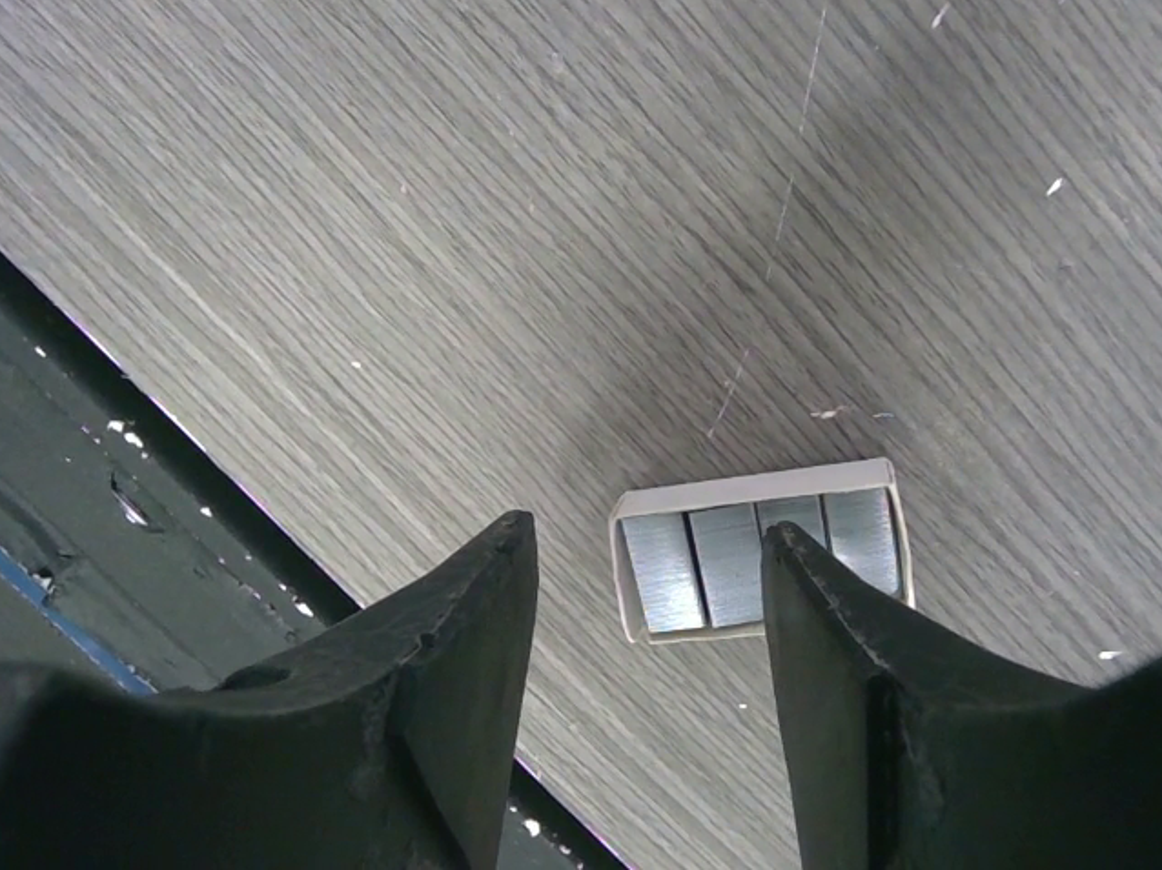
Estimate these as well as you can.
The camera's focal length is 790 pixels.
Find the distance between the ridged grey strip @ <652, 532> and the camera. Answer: 158mm
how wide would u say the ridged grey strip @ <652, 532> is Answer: 12mm
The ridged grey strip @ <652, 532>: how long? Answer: 24mm
